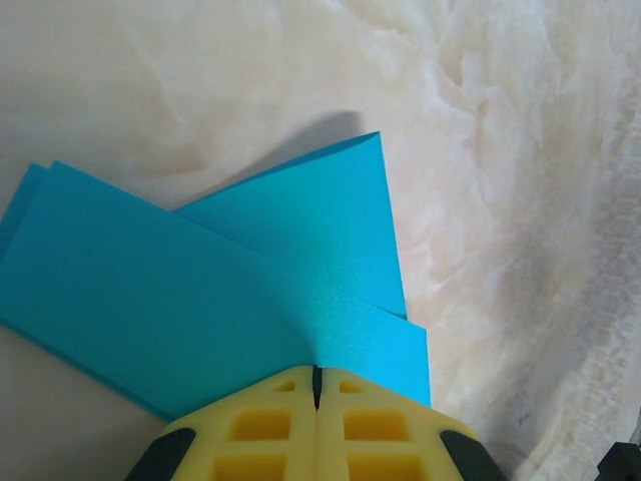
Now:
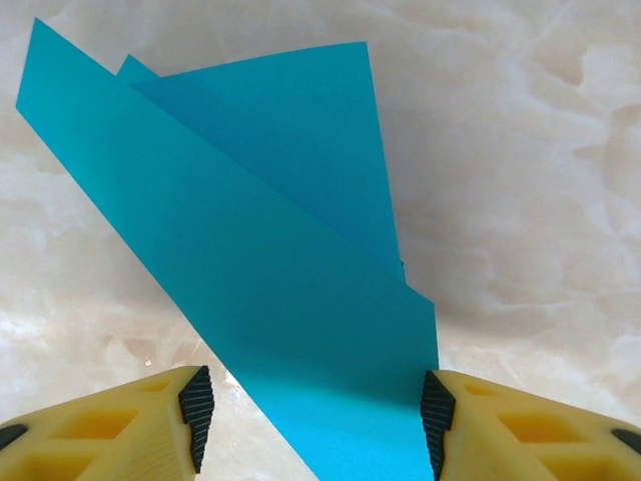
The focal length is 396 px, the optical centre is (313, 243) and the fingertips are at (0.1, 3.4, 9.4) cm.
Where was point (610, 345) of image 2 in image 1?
[485, 282]
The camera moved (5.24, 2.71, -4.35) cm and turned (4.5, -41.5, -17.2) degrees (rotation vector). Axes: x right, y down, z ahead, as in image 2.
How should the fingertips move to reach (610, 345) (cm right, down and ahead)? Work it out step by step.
Match in image 1: (485, 282)
Lens distortion: small
With the camera's turn undone = (485, 282) rotated by (-4.5, 41.5, 17.2) degrees = (1098, 562)
Disparity in x = 1098 − 610 = 488 px
Pixels from centre = 1098 − 313 = 785 px
Depth = (focal length × move right − pixels from centre × move ahead) ÷ disparity = (396 × 5.24 − 785 × (-4.35)) ÷ 488 = (2075.04 − (-3414.75)) ÷ 488 = 5489.79 ÷ 488 = 11.2 cm
Right of the camera = (x − centre x) × depth ÷ focal length = (610 − 313) × 11.2 ÷ 396 = 8.4 cm
Down from the camera = (y − centre y) × depth ÷ focal length = (345 − 243) × 11.2 ÷ 396 = 2.9 cm
From the fingertips = (right, down, depth) − fingertips = (8.4, 2.9, 11.2) − (0.1, 3.4, 9.4) = (8.3, -0.5, 1.8) cm
Between the fingers? no
